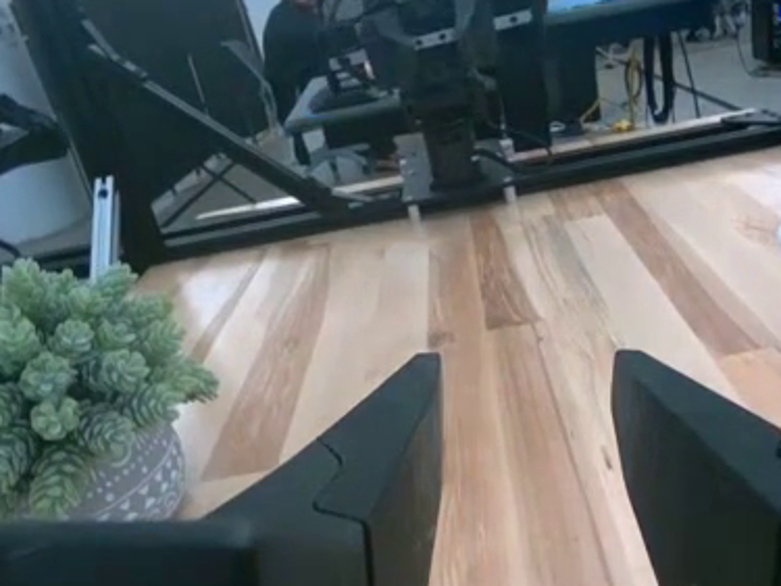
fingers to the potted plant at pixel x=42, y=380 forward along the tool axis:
15.2 cm
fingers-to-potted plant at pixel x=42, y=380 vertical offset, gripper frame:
9.1 cm down
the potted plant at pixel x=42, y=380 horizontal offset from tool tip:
19.0 cm left
